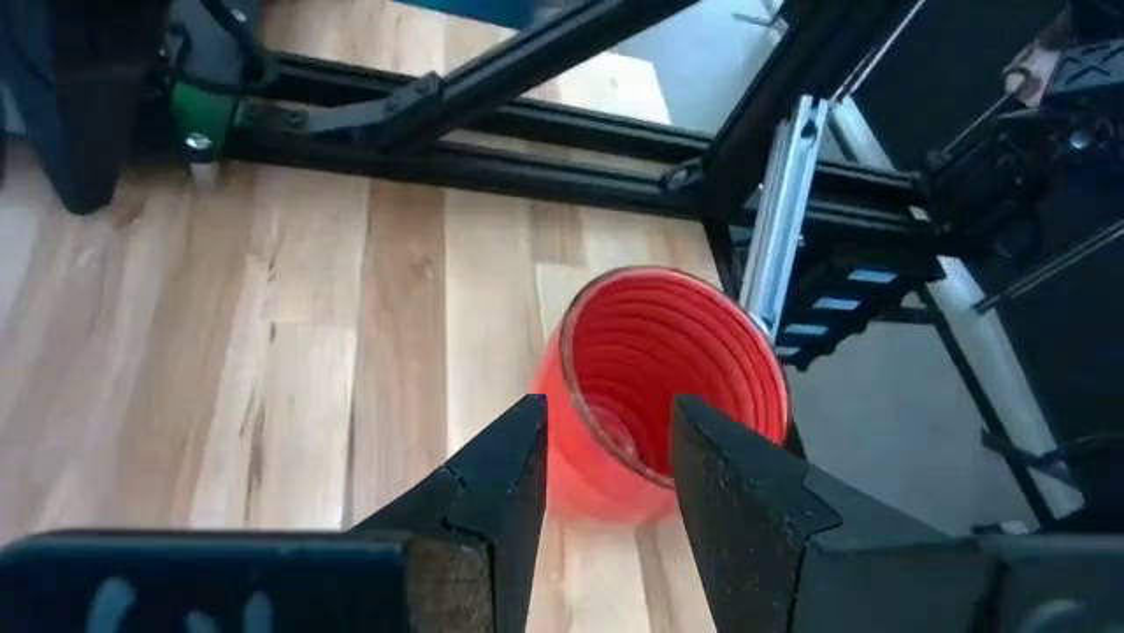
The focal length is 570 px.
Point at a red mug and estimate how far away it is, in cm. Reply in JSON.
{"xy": [654, 340], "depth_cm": 23.6}
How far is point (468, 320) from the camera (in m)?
0.305
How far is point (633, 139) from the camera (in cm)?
40.4
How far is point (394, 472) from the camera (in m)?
0.252
